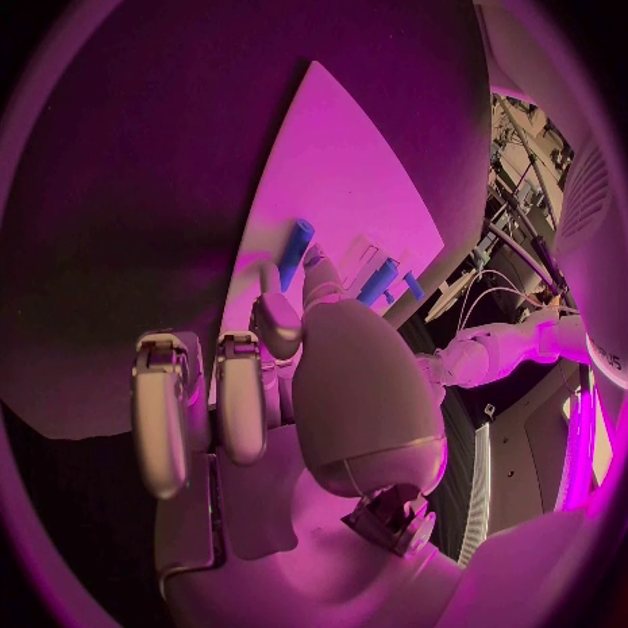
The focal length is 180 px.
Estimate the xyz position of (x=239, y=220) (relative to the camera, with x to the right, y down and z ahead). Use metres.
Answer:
(-0.047, -0.048, 0.104)

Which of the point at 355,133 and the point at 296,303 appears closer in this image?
the point at 355,133

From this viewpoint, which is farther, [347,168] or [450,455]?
[450,455]

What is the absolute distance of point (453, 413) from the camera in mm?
1913

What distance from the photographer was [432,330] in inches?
95.09

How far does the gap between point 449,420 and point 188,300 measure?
8.761 ft

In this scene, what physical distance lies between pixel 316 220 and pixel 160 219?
0.346 ft

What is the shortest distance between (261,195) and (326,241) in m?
0.07

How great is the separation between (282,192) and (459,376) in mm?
447

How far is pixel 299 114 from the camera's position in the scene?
0.07 m

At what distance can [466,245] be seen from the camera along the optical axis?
1.441 feet

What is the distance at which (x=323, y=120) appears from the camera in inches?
3.13

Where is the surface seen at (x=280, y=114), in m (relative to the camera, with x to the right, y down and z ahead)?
(-0.017, -0.083, 0.071)

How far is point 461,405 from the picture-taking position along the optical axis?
219.0 cm

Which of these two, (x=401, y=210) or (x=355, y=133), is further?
(x=401, y=210)

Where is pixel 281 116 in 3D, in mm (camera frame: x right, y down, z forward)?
(-16, -82, 72)

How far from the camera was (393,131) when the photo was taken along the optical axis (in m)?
0.10

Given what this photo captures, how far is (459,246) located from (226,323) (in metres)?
0.58

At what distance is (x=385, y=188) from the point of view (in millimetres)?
139

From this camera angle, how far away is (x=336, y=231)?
0.491ft

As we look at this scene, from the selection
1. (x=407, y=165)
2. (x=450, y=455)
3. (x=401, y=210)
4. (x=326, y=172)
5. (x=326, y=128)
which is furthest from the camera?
(x=450, y=455)

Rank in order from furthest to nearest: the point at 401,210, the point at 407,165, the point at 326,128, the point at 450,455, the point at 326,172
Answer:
the point at 450,455
the point at 401,210
the point at 407,165
the point at 326,172
the point at 326,128

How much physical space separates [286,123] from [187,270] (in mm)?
98
